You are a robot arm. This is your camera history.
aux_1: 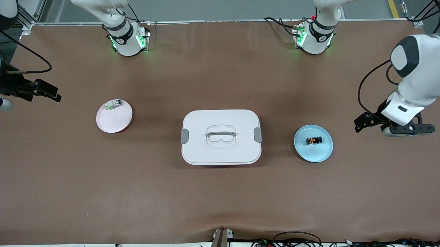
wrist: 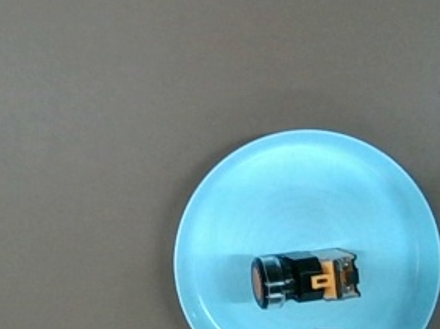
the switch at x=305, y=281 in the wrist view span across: 1.2 in
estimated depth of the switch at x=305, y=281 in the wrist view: 15.7 in
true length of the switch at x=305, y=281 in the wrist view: 2.7 in
